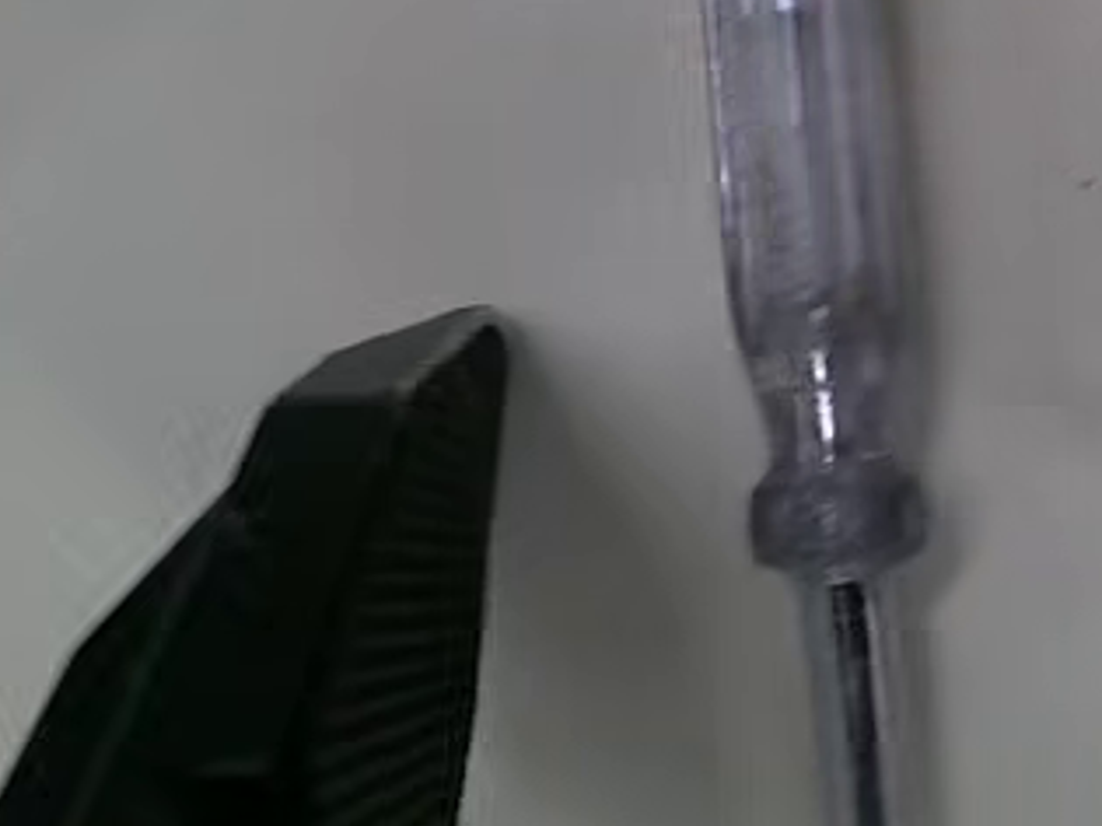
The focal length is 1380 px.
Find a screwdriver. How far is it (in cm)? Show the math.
Position in the image: (809, 187)
Edge pixels: (748, 365), (905, 352)
Size in the image = √((905 − 748)² + (365 − 352)²) = 158 px
Actual size ≈ 1.2 cm
Distance = focal length × actual size ÷ size in the image = 1380 × 1.2 ÷ 158 = 10.5 cm
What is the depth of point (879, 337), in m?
0.099
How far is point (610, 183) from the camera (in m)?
0.105
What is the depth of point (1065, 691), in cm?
9.8
